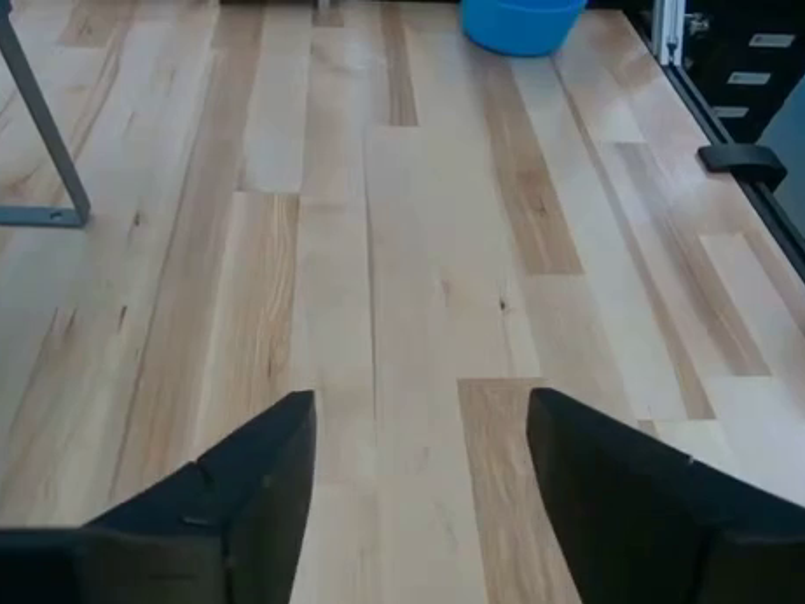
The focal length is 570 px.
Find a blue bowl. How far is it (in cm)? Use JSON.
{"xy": [521, 28], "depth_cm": 48.3}
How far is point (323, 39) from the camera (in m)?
0.51
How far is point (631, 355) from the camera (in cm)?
31.4
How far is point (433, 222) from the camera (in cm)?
37.0
